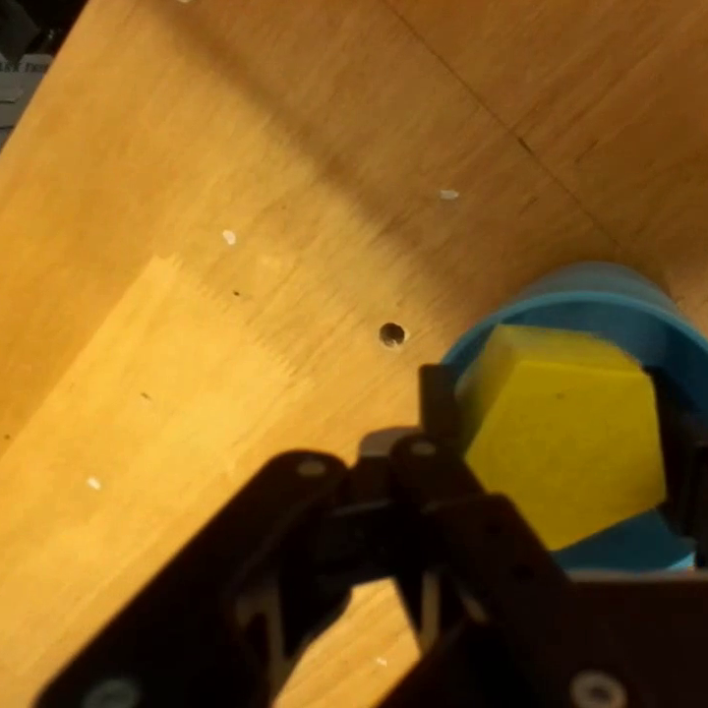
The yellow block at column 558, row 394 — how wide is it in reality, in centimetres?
3.8 centimetres.

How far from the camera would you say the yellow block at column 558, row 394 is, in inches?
5.5 inches.

